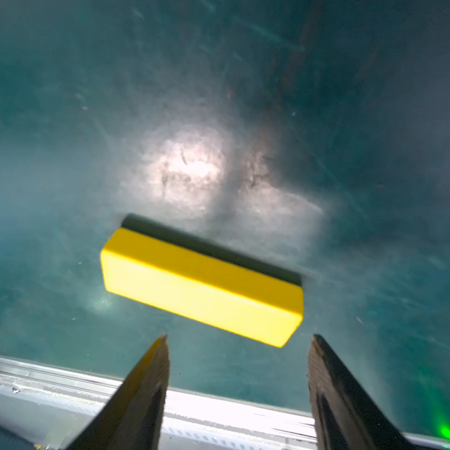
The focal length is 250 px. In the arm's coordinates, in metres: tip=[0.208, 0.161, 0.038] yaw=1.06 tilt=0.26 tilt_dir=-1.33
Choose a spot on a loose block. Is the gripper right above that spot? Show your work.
Loose block: at (200, 287)
Spot straight below the gripper: (242, 313)
Offset right in the picture ≈ -0.018 m
Offset up in the picture ≈ 0.010 m
Picture right, in the arm's axes = (cos(yaw), sin(yaw)) = (cos(1.06), sin(1.06)) = (0.489, 0.872)
Picture up, in the arm's axes = (-sin(yaw), cos(yaw)) = (-0.872, 0.489)
Move = offset right · picture right + offset up · picture up = -0.018 · (0.489, 0.872) + 0.010 · (-0.872, 0.489) = (-0.018, -0.011) m
Target = tip + move = (0.208, 0.161) + (-0.018, -0.011) = (0.190, 0.150) m
Distance to move = √((-0.018)² + (-0.011)²) = 0.021 m
Lined up (within 0.02 m)? 0.021 ≥ 0.02, so no
